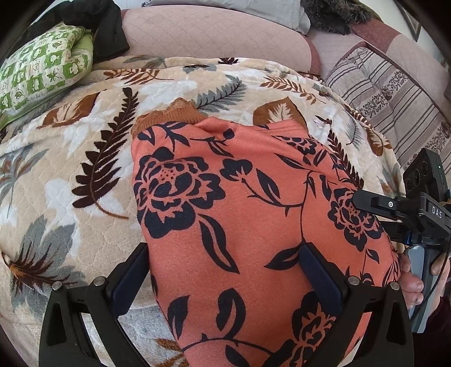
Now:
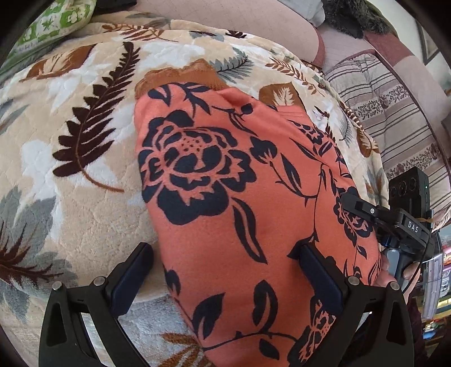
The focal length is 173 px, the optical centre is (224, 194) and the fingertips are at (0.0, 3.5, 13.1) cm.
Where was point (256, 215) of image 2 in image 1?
[224, 228]
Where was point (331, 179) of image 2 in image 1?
[324, 185]
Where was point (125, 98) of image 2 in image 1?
[127, 140]
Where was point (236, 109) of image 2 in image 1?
[216, 137]
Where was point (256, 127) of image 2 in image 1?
[238, 149]
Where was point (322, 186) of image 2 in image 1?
[310, 193]
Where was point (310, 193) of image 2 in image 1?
[292, 202]
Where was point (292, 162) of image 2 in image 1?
[270, 175]
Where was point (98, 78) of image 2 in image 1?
[105, 124]
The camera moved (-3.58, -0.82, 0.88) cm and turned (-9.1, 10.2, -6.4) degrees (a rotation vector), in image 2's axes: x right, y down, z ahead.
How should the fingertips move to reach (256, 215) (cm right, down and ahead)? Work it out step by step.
Match in image 1: (224, 228)
Lens distortion: small
Corrected for the turn = (224, 228) rotated by (9.1, -10.2, 6.4) degrees = (191, 198)
Shift in x = 191 - 256 = -65 px
Pixels from centre = 191 - 224 = -33 px
Depth = (focal length · move right - pixels from centre · move ahead) / shift = (173 · (-3.58) - (-33) · 0.88) / (-65) = (-619.34 - (-29.04)) / (-65) = -590.3 / (-65) = 9.1 cm
Right of the camera = (x - centre x) · depth / focal length = (256 - 224) · 9.1 / 173 = 1.7 cm
Down from the camera = (y - centre y) · depth / focal length = (215 - 194) · 9.1 / 173 = 1.1 cm
From the fingertips = (right, down, depth) - fingertips = (1.7, 1.1, 9.1) - (0.0, 3.5, 13.1) = (1.7, -2.4, -4.0) cm
Is that point where the fingertips would close? no
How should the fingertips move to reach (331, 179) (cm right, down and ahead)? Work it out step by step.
Match in image 1: (324, 185)
Lens distortion: too large to triangulate
Depth ≈ 13.9 cm
Right of the camera ≈ 10.0 cm
Down from the camera ≈ -1.3 cm
From the fingertips = (right, down, depth) - fingertips = (10.0, -1.3, 13.9) - (0.0, 3.5, 13.1) = (10.0, -4.8, 0.8) cm
Is that point where the fingertips would close? no
